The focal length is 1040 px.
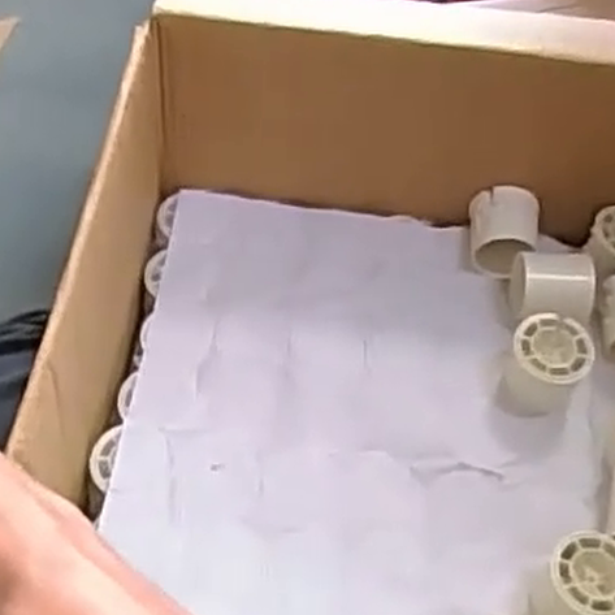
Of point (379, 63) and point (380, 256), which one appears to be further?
point (380, 256)

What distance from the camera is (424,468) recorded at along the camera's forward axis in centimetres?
71.8

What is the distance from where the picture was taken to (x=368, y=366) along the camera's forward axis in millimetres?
766

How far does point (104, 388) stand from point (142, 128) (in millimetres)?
204

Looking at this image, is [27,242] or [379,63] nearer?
[379,63]

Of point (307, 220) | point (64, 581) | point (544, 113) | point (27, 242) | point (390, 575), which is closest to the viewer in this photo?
point (64, 581)

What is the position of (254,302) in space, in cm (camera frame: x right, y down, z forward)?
(-4.0, -0.4, 78.8)

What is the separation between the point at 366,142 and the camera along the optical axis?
798 mm

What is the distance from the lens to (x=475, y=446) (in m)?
0.734

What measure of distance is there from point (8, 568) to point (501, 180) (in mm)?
573

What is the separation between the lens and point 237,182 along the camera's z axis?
0.839 meters

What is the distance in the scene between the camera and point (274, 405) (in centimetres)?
73.5

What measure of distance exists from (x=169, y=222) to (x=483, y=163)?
250mm

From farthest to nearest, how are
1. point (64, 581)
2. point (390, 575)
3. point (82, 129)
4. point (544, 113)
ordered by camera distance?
point (82, 129), point (544, 113), point (390, 575), point (64, 581)

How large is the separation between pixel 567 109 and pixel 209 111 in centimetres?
26.4

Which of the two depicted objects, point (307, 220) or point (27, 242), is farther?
point (27, 242)

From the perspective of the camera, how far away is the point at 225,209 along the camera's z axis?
0.831 m

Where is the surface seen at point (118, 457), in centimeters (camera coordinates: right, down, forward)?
(-12.3, 9.8, 68.9)

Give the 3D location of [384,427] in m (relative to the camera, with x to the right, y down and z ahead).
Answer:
(0.054, 0.084, 0.734)

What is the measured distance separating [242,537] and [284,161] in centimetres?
30.3

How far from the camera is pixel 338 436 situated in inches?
28.57

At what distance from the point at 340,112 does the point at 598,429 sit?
0.981 ft

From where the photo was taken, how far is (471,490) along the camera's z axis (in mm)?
715
